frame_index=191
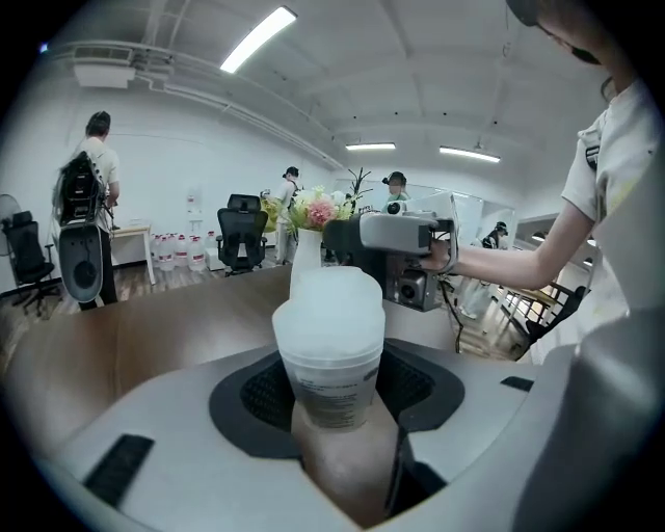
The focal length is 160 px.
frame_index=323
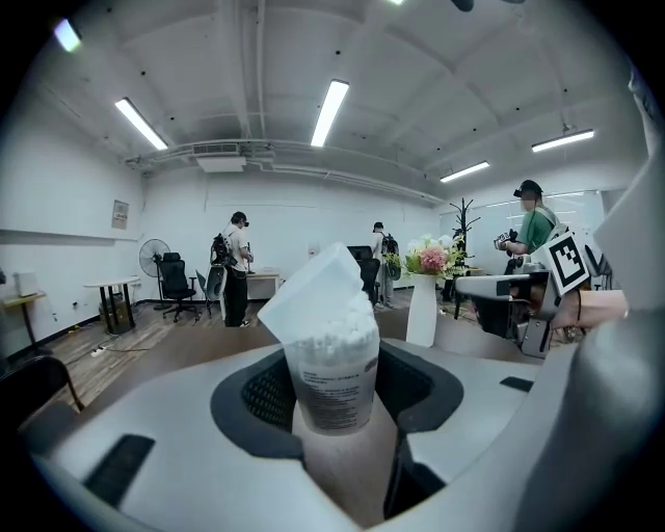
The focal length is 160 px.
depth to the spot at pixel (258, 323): 2.12m
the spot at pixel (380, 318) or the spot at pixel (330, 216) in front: the spot at pixel (380, 318)
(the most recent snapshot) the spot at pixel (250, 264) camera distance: 2.96m
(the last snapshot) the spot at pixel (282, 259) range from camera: 3.15m
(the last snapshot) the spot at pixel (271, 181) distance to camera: 3.03m
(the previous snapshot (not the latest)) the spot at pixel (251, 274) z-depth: 0.61m
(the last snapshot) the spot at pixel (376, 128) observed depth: 2.59m
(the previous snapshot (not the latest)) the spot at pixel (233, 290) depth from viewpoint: 0.47m
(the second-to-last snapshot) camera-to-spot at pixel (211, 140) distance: 1.91m
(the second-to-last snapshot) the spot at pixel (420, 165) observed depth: 3.58m
